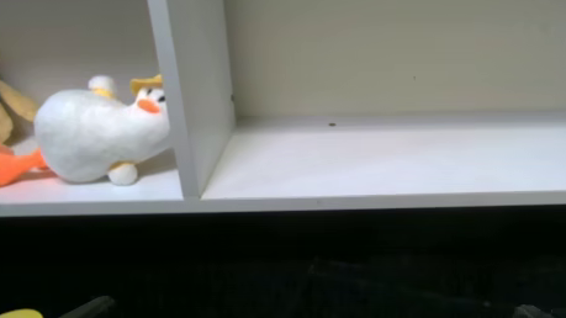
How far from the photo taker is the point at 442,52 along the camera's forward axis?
445mm

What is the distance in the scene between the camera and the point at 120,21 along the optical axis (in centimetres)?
43.6

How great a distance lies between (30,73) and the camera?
0.463m

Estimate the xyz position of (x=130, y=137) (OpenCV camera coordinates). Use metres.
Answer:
(-0.122, -0.017, 0.337)

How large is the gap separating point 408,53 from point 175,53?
27.2 cm

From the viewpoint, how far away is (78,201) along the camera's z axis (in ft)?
1.084

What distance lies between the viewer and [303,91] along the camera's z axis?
18.61 inches

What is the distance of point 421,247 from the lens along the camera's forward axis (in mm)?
371

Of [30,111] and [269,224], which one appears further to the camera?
[30,111]

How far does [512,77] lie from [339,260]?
0.297 meters

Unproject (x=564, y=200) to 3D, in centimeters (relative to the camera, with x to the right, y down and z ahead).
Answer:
(22.4, 3.3, 30.3)

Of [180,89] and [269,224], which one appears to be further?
[269,224]

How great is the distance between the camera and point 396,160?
367 mm

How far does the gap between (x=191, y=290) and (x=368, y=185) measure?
175 mm

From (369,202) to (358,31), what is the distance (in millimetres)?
214

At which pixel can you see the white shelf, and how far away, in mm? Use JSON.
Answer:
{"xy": [453, 154], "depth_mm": 371}

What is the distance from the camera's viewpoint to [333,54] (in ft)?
1.486

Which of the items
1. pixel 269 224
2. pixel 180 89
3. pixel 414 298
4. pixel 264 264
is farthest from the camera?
pixel 269 224
